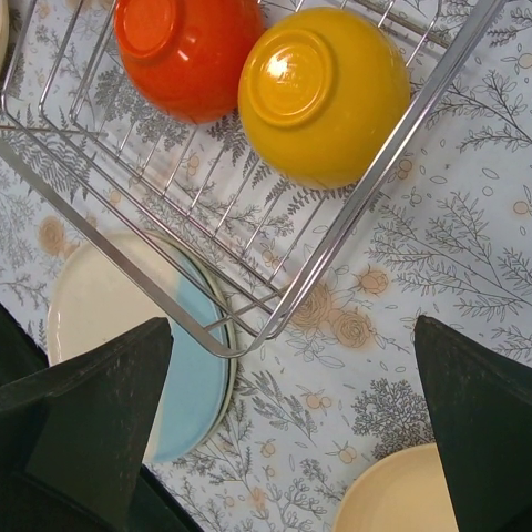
For the next grasp on the orange-red bowl @ <183, 49>, shift left or shift right?
left
lateral offset of the yellow-orange bowl @ <324, 85> from the gripper fingers?
1.5 cm right
How far forward along the tool axis does the orange-red bowl @ <183, 49> sit relative to the gripper's fingertips?
20.2 cm
my fingertips and the tan plate @ <400, 495>, less than 40 cm apart? Reply YES or NO.
YES
